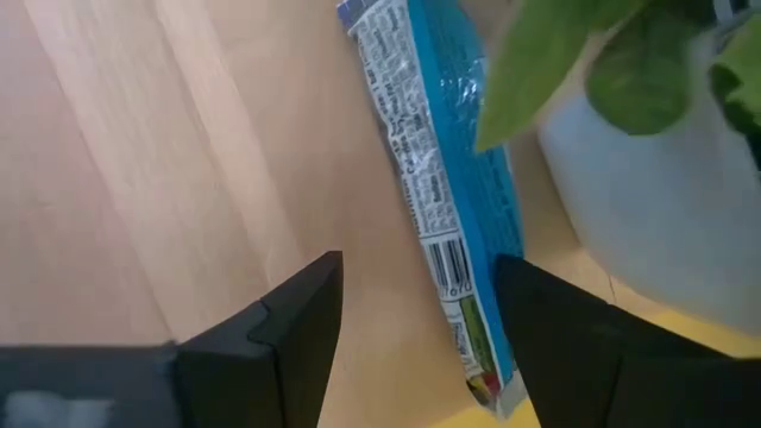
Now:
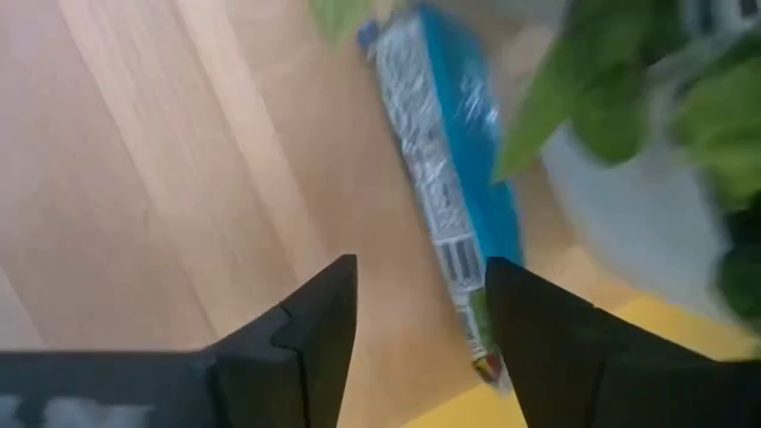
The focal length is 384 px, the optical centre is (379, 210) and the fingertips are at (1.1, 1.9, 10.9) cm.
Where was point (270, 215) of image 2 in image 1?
[245, 220]
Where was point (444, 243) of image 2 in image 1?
[433, 243]
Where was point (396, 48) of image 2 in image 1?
[379, 22]
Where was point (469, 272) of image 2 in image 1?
[460, 276]
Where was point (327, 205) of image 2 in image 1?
[309, 208]
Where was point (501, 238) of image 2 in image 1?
[495, 236]
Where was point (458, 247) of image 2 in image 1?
[448, 248]
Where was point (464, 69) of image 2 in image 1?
[457, 53]
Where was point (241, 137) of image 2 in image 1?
[214, 135]
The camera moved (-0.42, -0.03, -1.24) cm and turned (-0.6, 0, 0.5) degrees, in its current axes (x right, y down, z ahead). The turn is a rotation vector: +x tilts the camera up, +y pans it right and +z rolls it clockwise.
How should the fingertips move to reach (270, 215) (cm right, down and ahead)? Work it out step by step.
Match in image 1: (245, 220)
Lens distortion: small
Without the rotation = (245, 220) rotated by (0.6, 0, -0.5) degrees = (245, 217)
Parallax in x = 245 - 270 = -25 px
Pixels from centre = 245 - 379 = -134 px
Depth = (focal length * move right - pixels from centre * move ahead) / parallax = (384 * (-0.42) - (-134) * (-1.24)) / (-25) = (-161.28 - 166.16) / (-25) = -327.44 / (-25) = 13.1 cm
Right of the camera = (x - centre x) * depth / focal length = (270 - 379) * 13.1 / 384 = -3.7 cm
Down from the camera = (y - centre y) * depth / focal length = (215 - 210) * 13.1 / 384 = 0.2 cm
Offset = (right, down, depth) - fingertips = (-3.7, 0.2, 13.1) - (1.1, 1.9, 10.9) = (-4.8, -1.7, 2.2) cm
If I closed now, would that point be between the fingertips? no
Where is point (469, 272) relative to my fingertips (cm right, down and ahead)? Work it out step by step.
Match in image 1: (460, 276)
Lens distortion: small
Without the rotation = (460, 276) rotated by (0.6, 0, -0.5) degrees = (460, 271)
Parallax in x = 460 - 469 = -9 px, too small to triangulate
Depth: about 12.5 cm
Right of the camera = (x - centre x) * depth / focal length = (469 - 379) * 12.5 / 384 = 2.9 cm
Down from the camera = (y - centre y) * depth / focal length = (272 - 210) * 12.5 / 384 = 2.0 cm
Offset = (right, down, depth) - fingertips = (2.9, 2.0, 12.5) - (1.1, 1.9, 10.9) = (1.8, 0.1, 1.6) cm
If I closed now, would that point be between the fingertips? maybe
